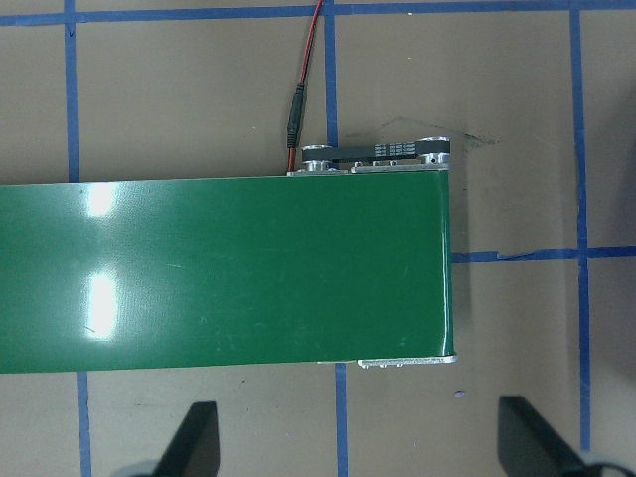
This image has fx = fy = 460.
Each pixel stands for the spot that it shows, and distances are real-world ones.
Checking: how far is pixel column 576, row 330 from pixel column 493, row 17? 12.2 inches
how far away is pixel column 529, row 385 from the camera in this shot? 17.5 inches
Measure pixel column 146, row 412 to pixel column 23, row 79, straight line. 13.1 inches
